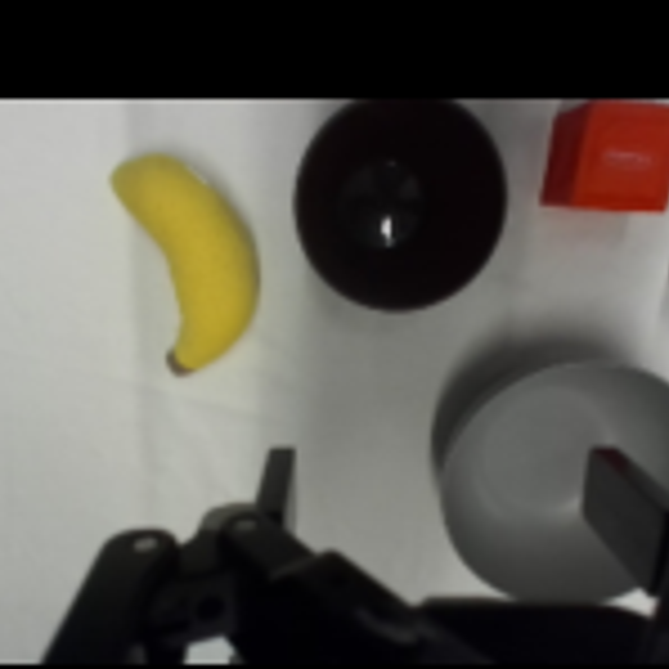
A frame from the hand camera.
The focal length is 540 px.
Is the grey bowl at (567, 478) or the banana at (199, 258) the nearer one?
banana

Distance of the point at (608, 285) from the lens (centimeters)?
38.0

From this vantage point, how far off is the point at (545, 455) (centimeters)?
40.3

